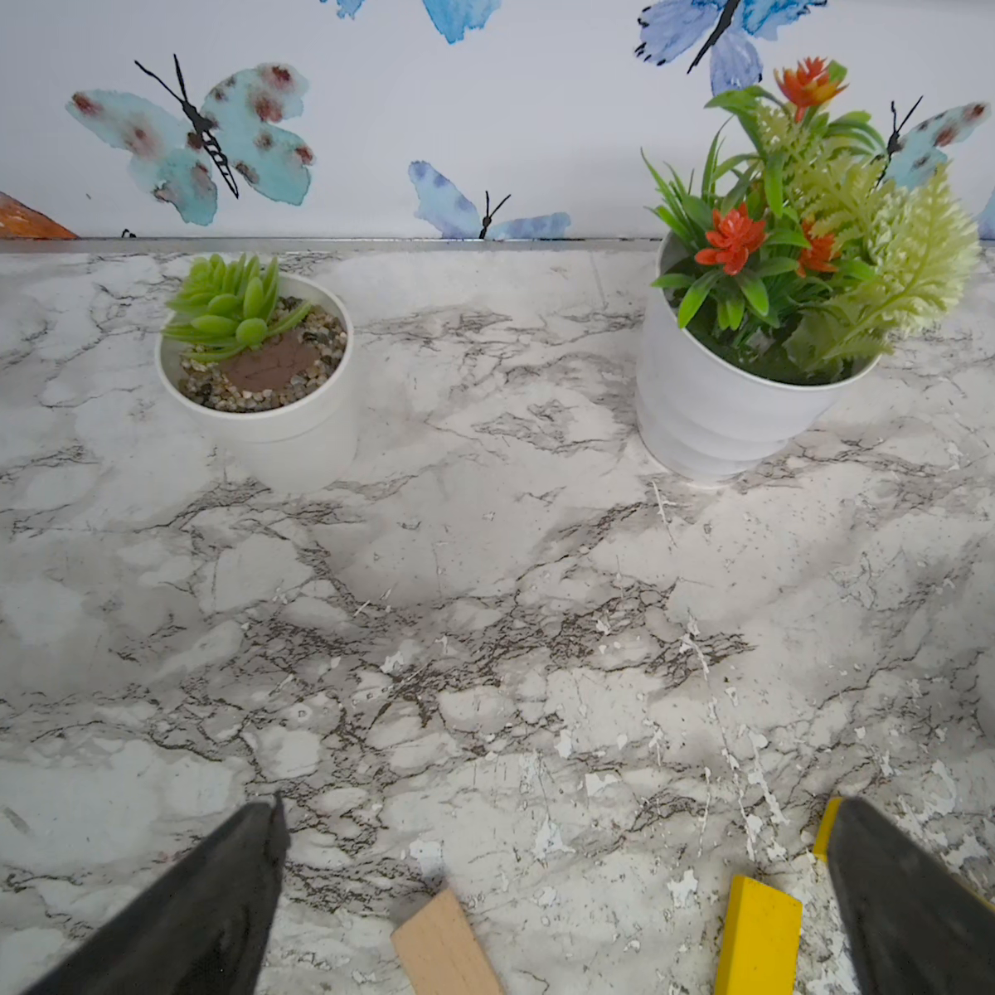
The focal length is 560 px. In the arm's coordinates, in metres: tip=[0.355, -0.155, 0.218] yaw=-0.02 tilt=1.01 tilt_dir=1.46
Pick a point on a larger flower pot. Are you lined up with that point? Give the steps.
Larger flower pot: pixel (716, 419)
Spot straight below the gripper: (482, 846)
Gap right in the image ≈ 0.113 m
Gap up in the image ≈ 0.190 m
Image right, in the arm's axes = (cos(yaw), sin(yaw)) = (cos(-0.02), sin(-0.02)) = (1.000, -0.020)
Image up, in the arm's axes = (-sin(yaw), cos(yaw)) = (0.020, 1.000)
Move = gap right × image right + gap up × image up = 0.113 × (1.000, -0.020) + 0.190 × (0.020, 1.000) = (0.117, 0.188) m
Goal = tip + move = (0.355, -0.155) + (0.117, 0.188) = (0.472, 0.033) m
Length of the move = √(0.117² + 0.188²) = 0.221 m
Lined up (within 0.02 m)? 0.221 ≥ 0.02, so no
